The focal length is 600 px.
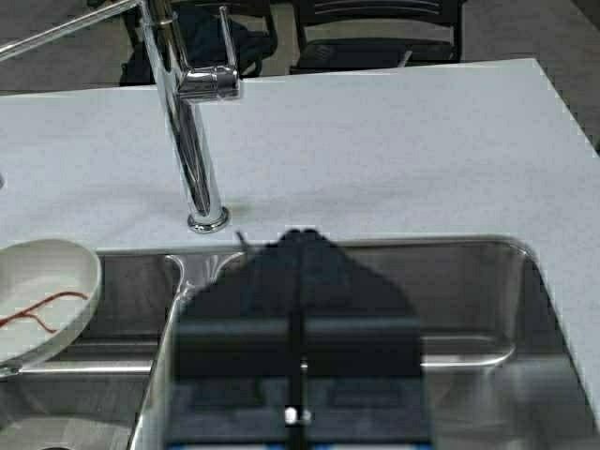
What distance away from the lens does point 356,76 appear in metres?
1.02

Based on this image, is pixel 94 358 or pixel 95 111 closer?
pixel 94 358

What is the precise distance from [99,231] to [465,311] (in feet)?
1.50

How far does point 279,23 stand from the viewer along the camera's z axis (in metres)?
3.33

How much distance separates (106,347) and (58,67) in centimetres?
267.9

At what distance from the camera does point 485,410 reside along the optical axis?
67.7 centimetres

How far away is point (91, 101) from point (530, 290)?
79.2 cm

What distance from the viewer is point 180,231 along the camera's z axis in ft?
2.38

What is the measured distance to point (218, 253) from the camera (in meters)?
0.69

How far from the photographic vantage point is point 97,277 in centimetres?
60.8

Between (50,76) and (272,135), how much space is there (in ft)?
8.18

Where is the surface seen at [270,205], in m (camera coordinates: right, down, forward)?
(-0.069, -0.007, 0.750)

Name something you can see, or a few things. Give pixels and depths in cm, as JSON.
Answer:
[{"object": "pan", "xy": [41, 295], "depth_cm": 63.7}]

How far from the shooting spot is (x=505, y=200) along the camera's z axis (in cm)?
71.3

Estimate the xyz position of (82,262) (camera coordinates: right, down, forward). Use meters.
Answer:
(-0.260, 0.054, 0.639)

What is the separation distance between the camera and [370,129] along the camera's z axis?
872 millimetres

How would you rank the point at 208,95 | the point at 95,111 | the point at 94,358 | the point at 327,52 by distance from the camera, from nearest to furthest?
1. the point at 208,95
2. the point at 94,358
3. the point at 95,111
4. the point at 327,52
